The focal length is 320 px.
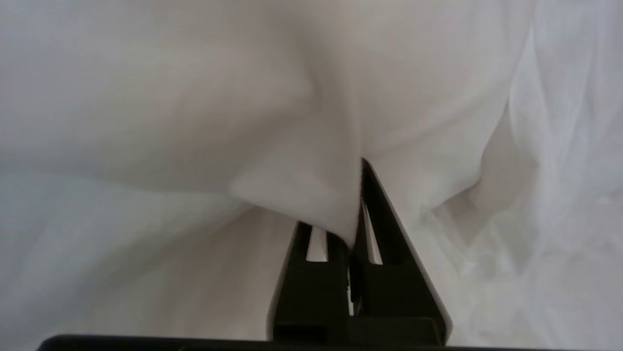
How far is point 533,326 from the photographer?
0.998 feet

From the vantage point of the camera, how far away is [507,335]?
28.6 centimetres
